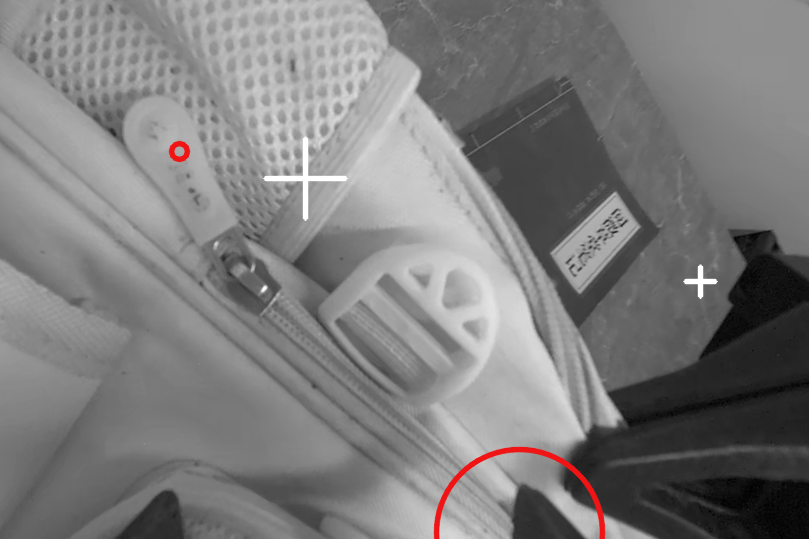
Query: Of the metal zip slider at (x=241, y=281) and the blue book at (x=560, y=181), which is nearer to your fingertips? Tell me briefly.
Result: The metal zip slider is closer.
